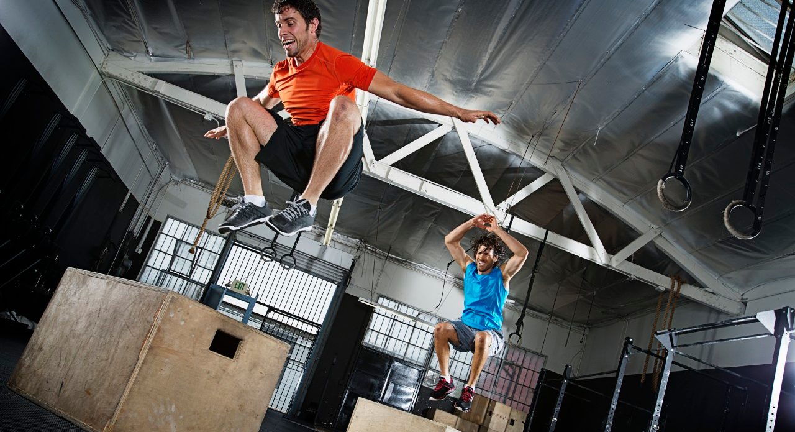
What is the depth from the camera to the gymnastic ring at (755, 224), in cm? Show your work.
Edges: (742, 199), (742, 240)
Actual size across the view ≈ 25.3 cm
Size in pixels = 240 - 199 = 41 px
Focal length ≈ 530 px
Distance from the camera = focal length · actual size / size in pixels = 530 · 25.3 / 41 = 327.0 cm
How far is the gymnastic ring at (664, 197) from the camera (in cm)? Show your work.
Edges: (673, 172), (673, 212)
Actual size across the view ≈ 24.4 cm
Size in pixels = 212 - 172 = 40 px
Distance from the camera = focal length · actual size / size in pixels = 530 · 24.4 / 40 = 323.3 cm
